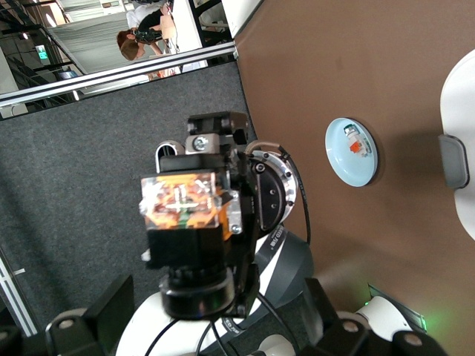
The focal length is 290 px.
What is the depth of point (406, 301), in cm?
74.0
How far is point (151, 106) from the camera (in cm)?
125.6
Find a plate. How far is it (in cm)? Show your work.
Location: (355, 170)
Endpoints: (335, 119), (367, 183)
Size in pixels = sqrt((367 - 335)^2 + (183 - 119)^2) = 72 px
Real size ≈ 18.2 cm
Depth = focal length * real size / size in pixels = 290 * 18.2 / 72 = 73.3 cm
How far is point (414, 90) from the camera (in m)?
0.523
